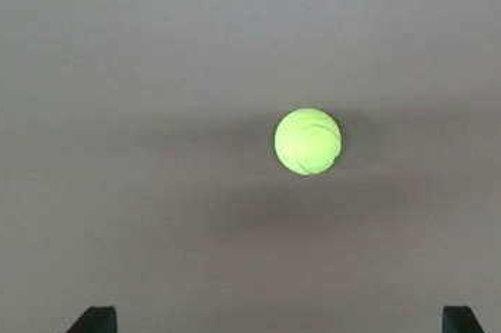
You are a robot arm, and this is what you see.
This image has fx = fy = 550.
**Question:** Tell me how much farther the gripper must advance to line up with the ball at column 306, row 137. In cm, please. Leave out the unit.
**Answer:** 36.8

